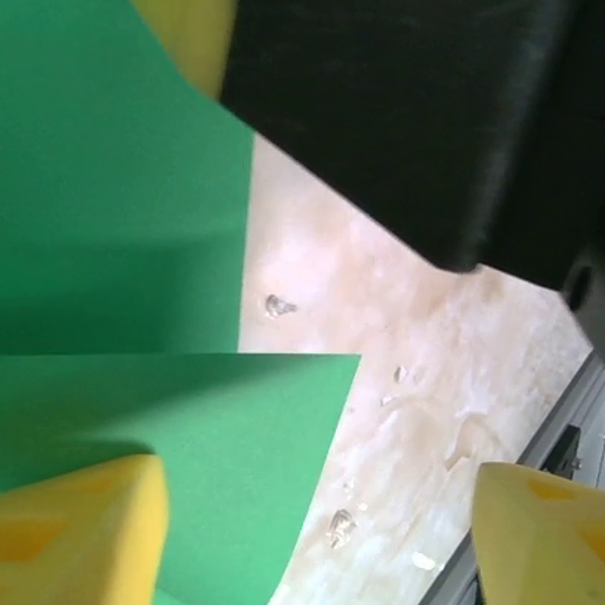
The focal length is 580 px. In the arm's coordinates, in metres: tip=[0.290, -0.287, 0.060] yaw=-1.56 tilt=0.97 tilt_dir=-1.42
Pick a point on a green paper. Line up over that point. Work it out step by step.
Green paper: at (240, 428)
Spot straight below the gripper: (220, 437)
Offset right in the picture ~ 0.004 m
Offset up in the picture ~ 0.000 m
Picture right, in the arm's axes = (cos(yaw), sin(yaw)) = (cos(-1.56), sin(-1.56)) = (0.011, -1.000)
Picture up, in the arm's axes = (-sin(yaw), cos(yaw)) = (1.000, 0.011)
Move = offset right * picture right + offset up * picture up = 0.004 * (0.011, -1.000) + 0.000 * (1.000, 0.011) = (0.000, -0.004) m
Goal = tip + move = (0.290, -0.287) + (0.000, -0.004) = (0.290, -0.291) m
Length of the move = sqrt(0.000**2 + (-0.004)**2) = 0.004 m
Lined up to begin with (within 0.02 m)? 0.004 < 0.02, so yes
